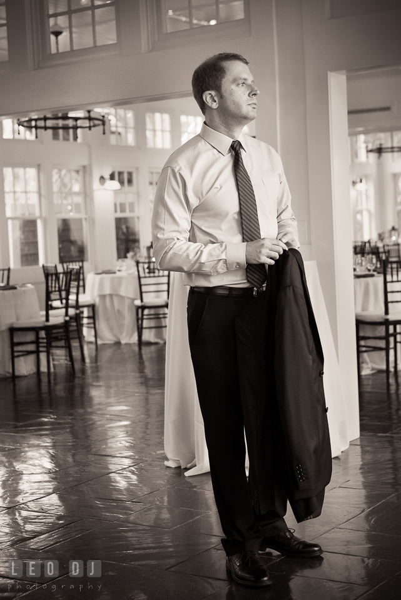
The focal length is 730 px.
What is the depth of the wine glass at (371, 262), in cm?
766.4
